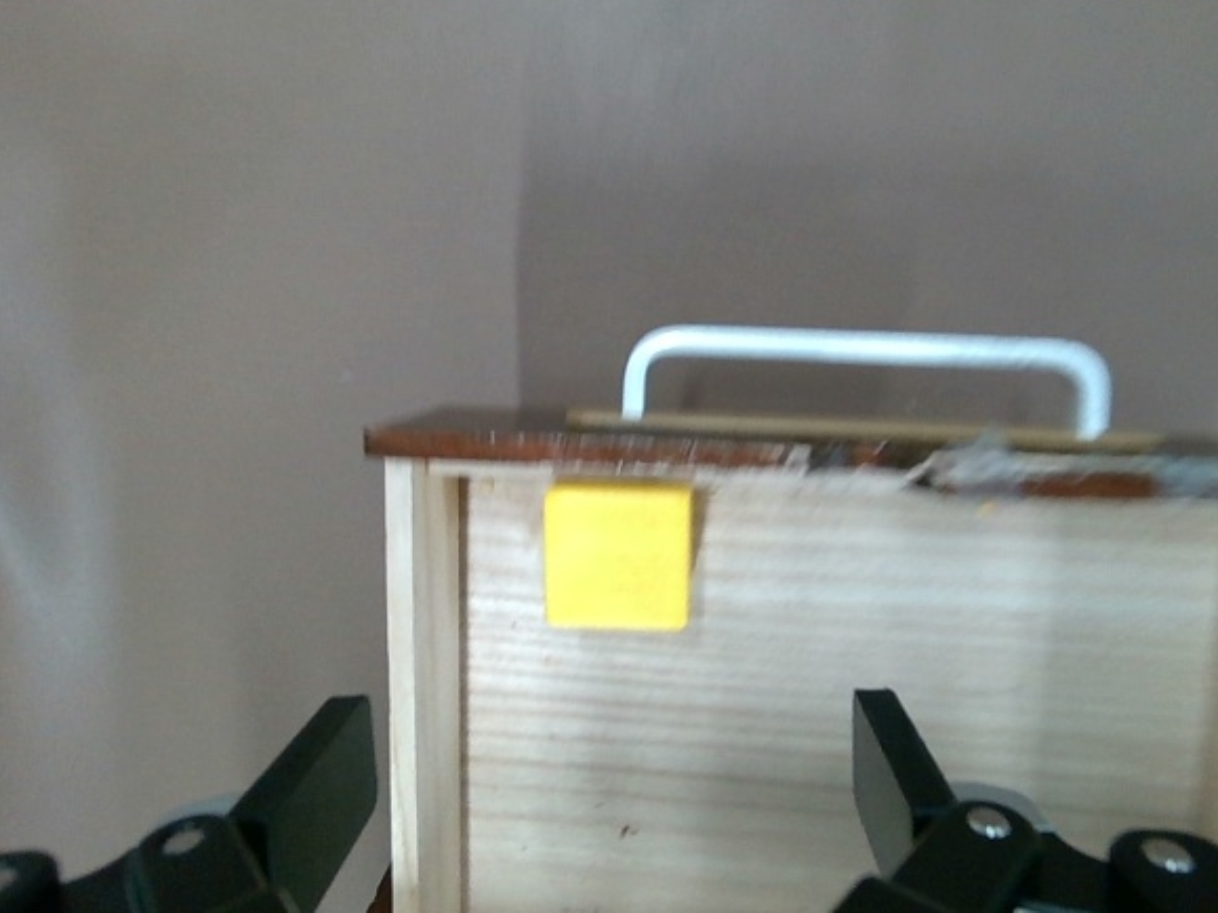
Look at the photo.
After rotating the photo 90 degrees clockwise, is the yellow block at (617, 535) lower or higher than the white handle? higher
After the wrist spins the camera half a turn around its viewing axis, where would the yellow block at (617, 535) be relative to the white handle: left or right? right
